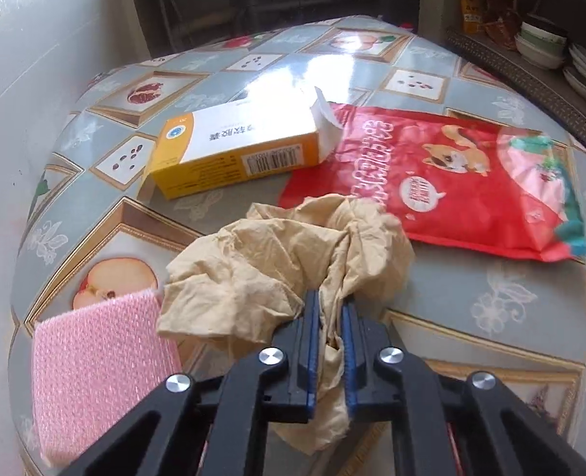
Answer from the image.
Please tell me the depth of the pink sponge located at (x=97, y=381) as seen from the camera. 10.0 centimetres
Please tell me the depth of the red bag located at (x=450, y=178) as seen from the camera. 18.0 centimetres
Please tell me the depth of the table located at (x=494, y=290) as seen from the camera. 13.4 centimetres
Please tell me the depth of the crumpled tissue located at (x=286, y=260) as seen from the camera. 11.8 centimetres
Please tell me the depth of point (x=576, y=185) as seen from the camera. 15.9 centimetres
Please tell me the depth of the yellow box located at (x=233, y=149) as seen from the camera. 17.4 centimetres
